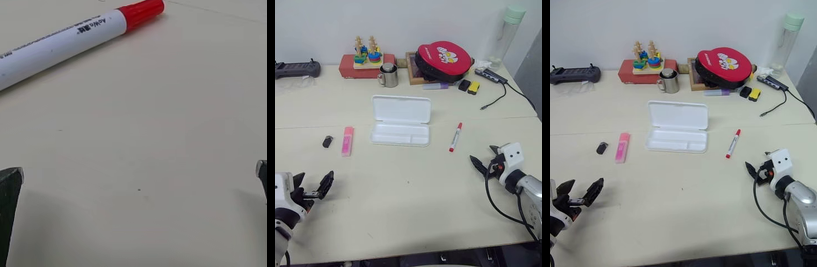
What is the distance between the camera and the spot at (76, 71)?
I'd say 164mm.
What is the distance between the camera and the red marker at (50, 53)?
I'd say 157mm.
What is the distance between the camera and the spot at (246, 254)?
I'd say 107mm.
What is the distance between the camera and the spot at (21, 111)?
I'd say 142mm.
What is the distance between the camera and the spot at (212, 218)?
I'd say 117mm.
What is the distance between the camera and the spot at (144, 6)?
I'd say 190mm.
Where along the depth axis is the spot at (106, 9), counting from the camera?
It's 207mm away.
